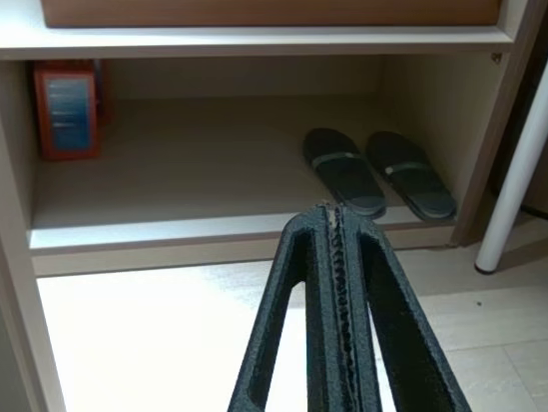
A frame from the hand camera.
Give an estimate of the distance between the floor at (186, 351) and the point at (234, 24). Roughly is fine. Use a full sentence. The segment joining the floor at (186, 351) and the point at (234, 24) has a length of 50 centimetres.
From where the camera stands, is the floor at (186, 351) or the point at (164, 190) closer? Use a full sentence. Comparing the floor at (186, 351) with the point at (164, 190), the nearer to the camera is the floor at (186, 351).
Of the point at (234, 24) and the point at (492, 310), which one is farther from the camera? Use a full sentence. Comparing the point at (234, 24) and the point at (492, 310), the more distant object is the point at (492, 310).
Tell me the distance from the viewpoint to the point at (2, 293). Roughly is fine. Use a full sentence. The point at (2, 293) appears at a camera distance of 59 centimetres.
